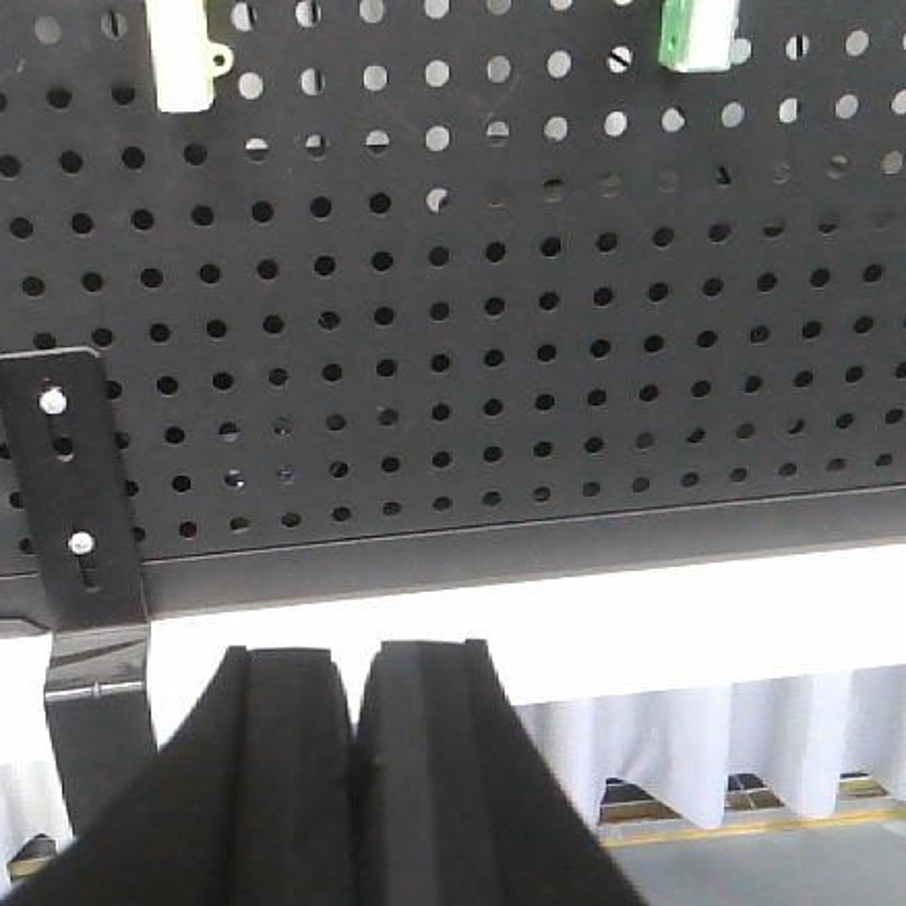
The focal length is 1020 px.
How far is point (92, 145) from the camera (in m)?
0.264
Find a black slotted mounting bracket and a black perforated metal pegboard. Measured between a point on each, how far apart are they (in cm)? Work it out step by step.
Black slotted mounting bracket: pixel (52, 402), depth ≈ 29.1 cm
Black perforated metal pegboard: pixel (470, 267), depth ≈ 28.9 cm
Difference in the image plane ≈ 12.4 cm
Depth difference = 29.1 - 28.9 = 0.2 cm
Straight-line distance = sqrt(difference in the image plane^2 + depth difference^2) = sqrt(12.4^2 + 0.2^2) = 12.4 cm
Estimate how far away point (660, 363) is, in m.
0.307
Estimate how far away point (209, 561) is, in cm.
32.3
